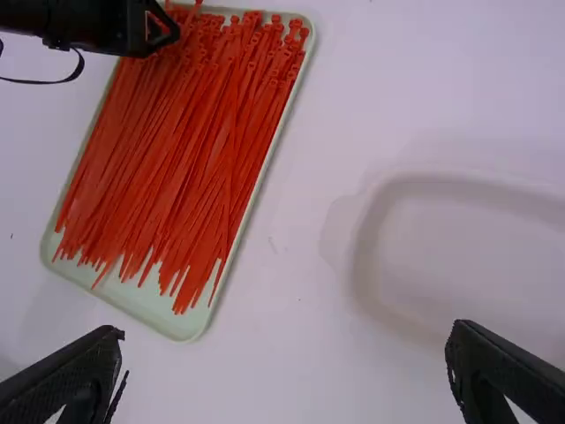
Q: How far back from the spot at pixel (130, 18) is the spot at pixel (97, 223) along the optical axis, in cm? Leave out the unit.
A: 9.6
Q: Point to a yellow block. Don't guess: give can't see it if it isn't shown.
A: can't see it
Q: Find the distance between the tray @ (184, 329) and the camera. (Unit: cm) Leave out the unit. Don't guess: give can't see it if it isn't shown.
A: 35.9
